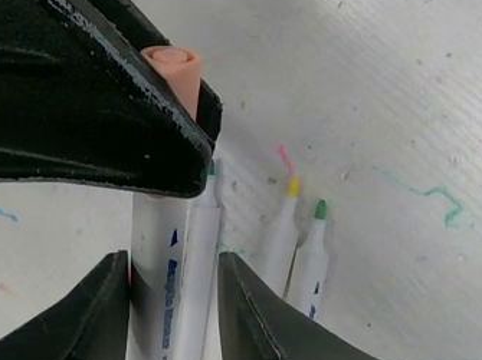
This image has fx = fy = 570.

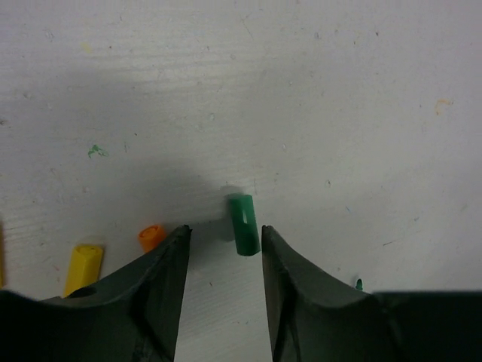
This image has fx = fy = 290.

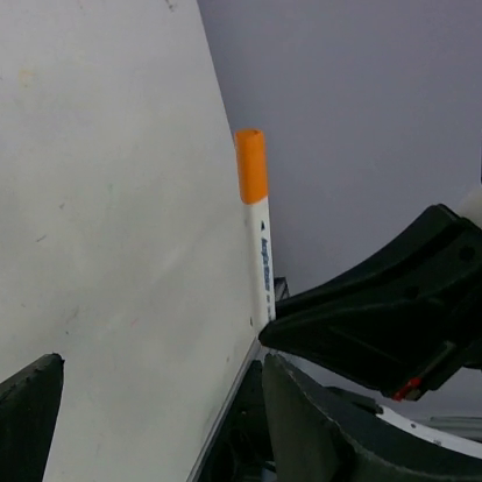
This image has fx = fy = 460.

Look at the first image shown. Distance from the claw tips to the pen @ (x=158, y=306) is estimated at 1.8 centimetres.
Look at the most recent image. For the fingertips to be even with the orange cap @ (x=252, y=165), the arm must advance 8.3 centimetres.
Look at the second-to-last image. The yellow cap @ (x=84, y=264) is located 6.7 centimetres from the end effector's fingertips.
